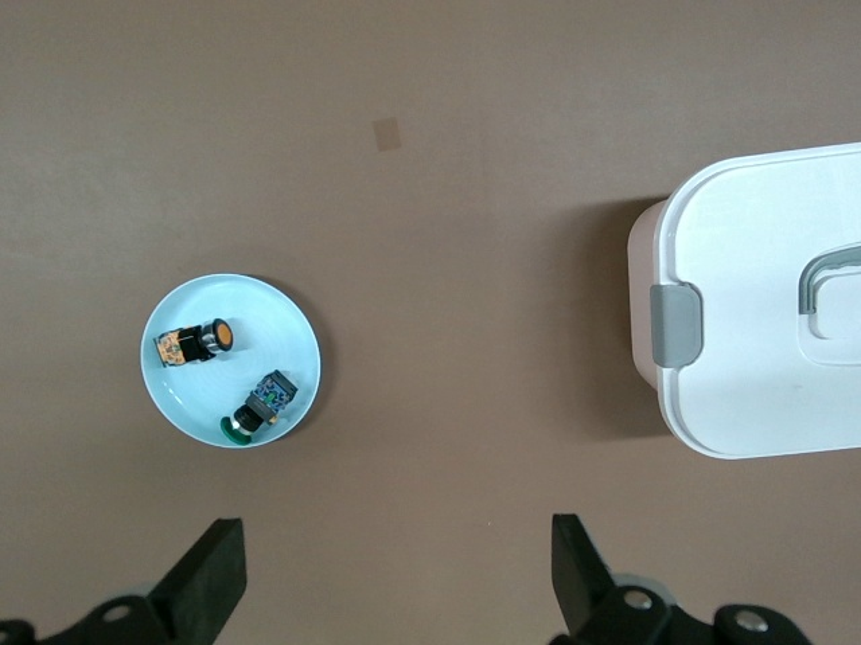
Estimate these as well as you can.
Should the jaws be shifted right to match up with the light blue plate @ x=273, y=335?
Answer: nope
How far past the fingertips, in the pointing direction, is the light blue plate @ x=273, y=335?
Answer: 0.387 m
